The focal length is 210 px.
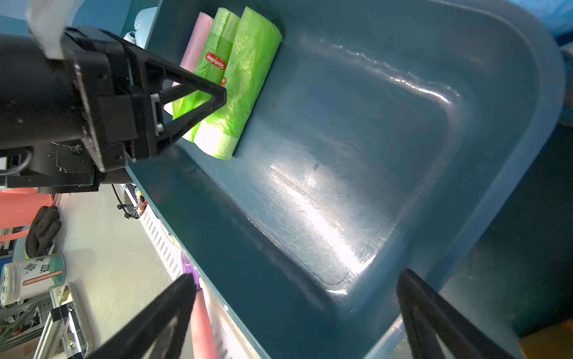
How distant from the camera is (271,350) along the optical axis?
15.5 cm

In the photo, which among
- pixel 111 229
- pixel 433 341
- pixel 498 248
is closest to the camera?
pixel 433 341

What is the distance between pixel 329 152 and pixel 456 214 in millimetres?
114

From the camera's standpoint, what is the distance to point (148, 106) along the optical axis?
0.134m

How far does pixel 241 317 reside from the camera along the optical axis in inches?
6.64

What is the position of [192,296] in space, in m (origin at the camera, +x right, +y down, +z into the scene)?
(-0.044, 0.051, 0.098)

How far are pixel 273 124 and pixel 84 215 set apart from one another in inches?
21.54

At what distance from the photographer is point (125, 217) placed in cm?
40.1

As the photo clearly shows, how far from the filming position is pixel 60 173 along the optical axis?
25.0 centimetres

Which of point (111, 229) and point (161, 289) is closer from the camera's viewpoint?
point (161, 289)

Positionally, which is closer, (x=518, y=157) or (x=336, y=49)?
(x=518, y=157)

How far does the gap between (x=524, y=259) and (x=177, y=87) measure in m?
0.301

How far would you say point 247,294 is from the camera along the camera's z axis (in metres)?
0.186

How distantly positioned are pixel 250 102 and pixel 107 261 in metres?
0.450

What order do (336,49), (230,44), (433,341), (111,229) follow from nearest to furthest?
(433,341)
(336,49)
(230,44)
(111,229)

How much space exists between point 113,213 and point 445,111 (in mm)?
558

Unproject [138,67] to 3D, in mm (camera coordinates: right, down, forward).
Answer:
(-93, -66, 126)

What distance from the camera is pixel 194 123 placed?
17.4cm

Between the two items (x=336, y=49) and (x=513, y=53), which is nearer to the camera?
(x=513, y=53)

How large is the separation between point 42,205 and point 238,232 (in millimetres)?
703

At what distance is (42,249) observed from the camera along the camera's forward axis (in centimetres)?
55.3

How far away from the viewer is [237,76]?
0.216 meters

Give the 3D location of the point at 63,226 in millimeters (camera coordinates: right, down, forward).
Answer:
(-594, 117, 552)
